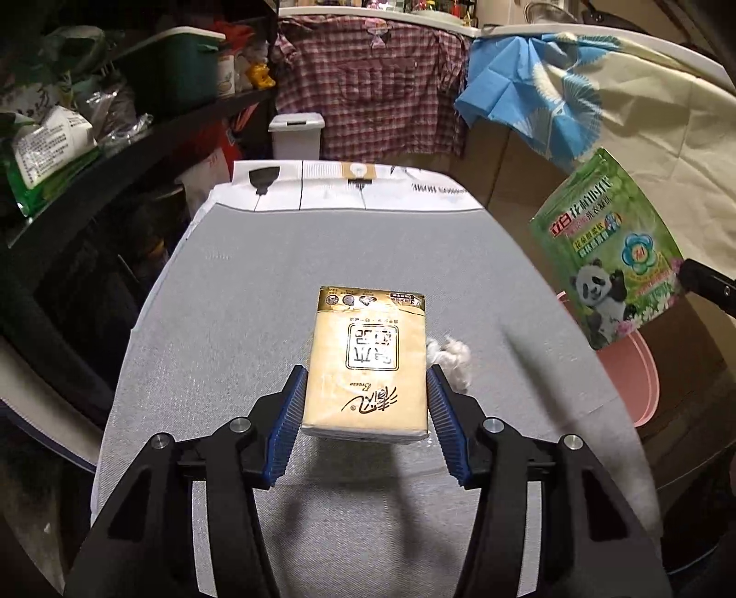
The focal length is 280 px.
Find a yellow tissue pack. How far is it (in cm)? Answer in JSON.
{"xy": [366, 387], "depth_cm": 11.4}
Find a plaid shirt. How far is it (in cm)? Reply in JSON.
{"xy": [384, 83], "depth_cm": 89.1}
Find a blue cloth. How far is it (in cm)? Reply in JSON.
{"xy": [527, 83], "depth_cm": 52.2}
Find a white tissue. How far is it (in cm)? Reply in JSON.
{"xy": [451, 356], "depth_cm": 19.8}
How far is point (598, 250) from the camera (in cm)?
14.4
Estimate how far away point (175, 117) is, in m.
0.302
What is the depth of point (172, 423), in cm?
15.5
